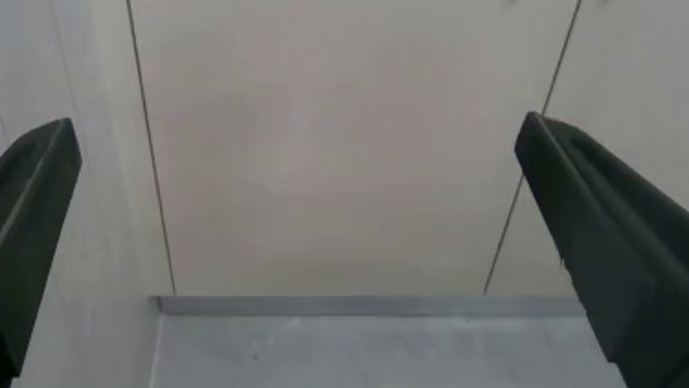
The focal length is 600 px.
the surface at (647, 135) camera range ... 63.3 cm
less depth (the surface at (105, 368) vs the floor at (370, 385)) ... the surface at (105, 368)
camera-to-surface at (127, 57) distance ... 50.4 cm
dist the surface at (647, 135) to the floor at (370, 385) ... 45.2 cm
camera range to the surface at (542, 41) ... 54.9 cm
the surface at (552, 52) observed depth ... 55.7 cm
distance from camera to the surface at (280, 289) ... 74.6 cm
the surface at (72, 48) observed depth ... 42.5 cm
